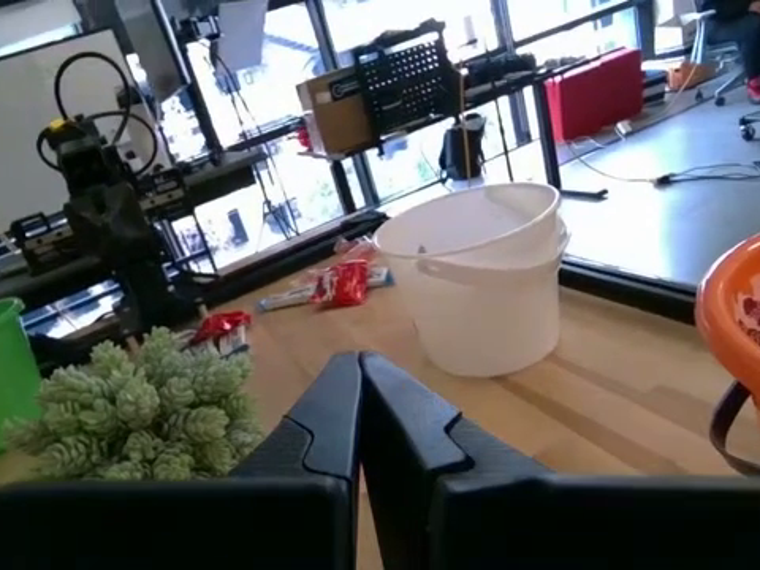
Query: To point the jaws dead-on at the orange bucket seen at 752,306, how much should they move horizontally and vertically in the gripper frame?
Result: 16 cm to the right, 2 cm down
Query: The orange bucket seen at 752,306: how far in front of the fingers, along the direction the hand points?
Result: approximately 9 cm
